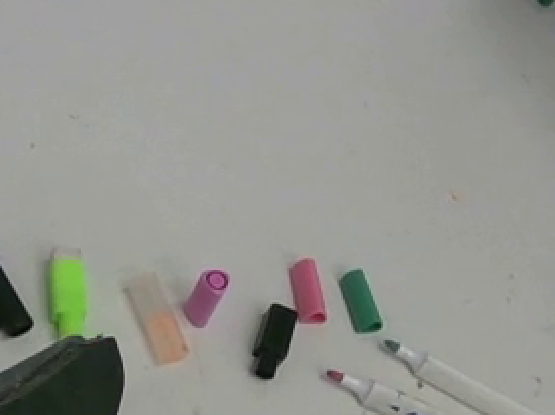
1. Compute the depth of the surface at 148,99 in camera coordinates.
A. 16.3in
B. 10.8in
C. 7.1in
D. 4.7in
A
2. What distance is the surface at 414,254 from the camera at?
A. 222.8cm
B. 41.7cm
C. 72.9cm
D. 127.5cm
B
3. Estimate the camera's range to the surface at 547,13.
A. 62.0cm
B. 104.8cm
A
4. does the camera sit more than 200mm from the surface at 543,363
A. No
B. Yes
B
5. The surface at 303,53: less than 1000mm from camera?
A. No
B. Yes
B
